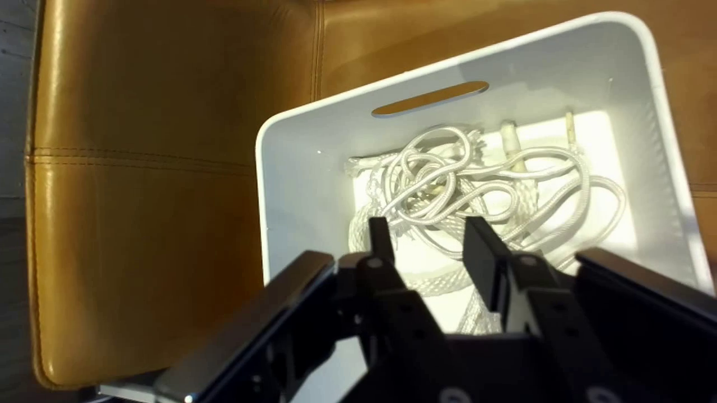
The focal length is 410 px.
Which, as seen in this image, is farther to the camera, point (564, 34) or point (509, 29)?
point (509, 29)

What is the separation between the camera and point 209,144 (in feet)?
1.340

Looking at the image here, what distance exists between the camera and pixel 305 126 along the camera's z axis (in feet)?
1.216

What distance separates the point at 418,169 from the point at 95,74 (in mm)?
307

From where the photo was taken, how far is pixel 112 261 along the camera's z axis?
34.1cm

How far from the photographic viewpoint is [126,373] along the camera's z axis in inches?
13.82

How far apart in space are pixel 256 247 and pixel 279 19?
0.253 metres

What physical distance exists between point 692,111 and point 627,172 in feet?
0.225

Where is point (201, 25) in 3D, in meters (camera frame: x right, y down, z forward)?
(-0.146, -0.165, 0.384)

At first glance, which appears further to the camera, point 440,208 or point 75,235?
point 440,208

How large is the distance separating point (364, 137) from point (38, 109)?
0.272m

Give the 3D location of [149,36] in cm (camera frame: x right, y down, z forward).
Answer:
(-17.7, -14.0, 34.9)

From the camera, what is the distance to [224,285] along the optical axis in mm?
426

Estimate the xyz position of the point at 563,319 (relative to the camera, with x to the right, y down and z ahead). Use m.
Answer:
(0.046, 0.026, 0.091)

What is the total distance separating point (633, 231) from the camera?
0.358 m

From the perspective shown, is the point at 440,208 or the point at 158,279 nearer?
the point at 158,279

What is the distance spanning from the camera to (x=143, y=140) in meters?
0.359

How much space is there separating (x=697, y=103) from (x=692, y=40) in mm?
51

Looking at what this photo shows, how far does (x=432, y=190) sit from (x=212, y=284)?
24.7 cm

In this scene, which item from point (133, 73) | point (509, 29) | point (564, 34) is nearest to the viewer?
point (564, 34)

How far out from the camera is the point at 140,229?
36.1cm

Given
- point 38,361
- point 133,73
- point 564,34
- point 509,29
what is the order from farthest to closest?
point 509,29 > point 133,73 > point 38,361 > point 564,34

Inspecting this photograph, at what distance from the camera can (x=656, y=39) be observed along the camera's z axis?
1.142 feet
